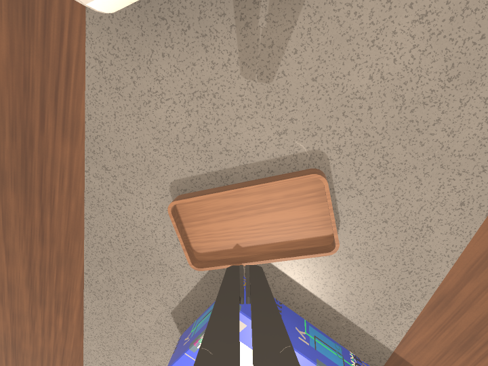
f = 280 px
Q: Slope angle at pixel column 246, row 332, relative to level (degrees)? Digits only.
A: 0
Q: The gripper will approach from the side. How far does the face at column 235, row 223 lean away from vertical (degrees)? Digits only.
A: 90
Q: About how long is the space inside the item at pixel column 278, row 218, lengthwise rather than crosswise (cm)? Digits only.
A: 10
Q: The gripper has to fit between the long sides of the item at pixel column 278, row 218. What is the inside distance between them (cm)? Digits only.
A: 5
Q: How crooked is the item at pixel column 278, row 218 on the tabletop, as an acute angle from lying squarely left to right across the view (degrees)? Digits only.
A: 16
